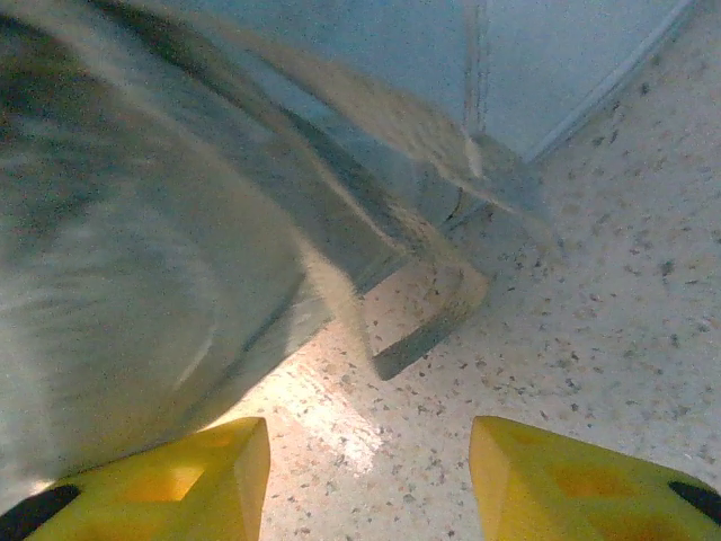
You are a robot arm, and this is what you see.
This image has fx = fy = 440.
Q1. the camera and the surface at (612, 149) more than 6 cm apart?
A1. yes

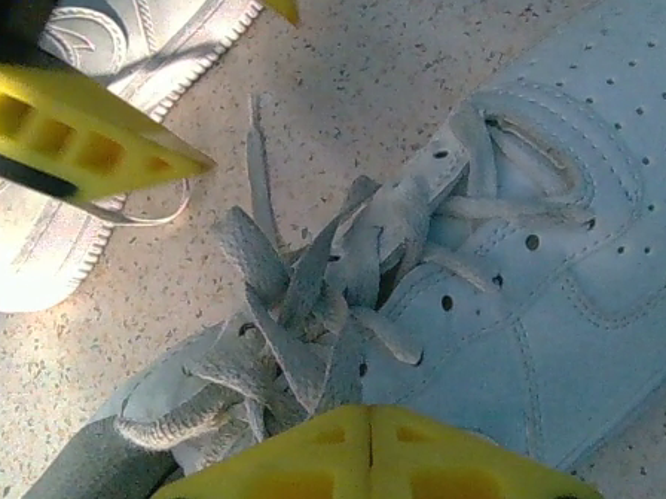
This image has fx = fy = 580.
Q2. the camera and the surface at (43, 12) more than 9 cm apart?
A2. yes

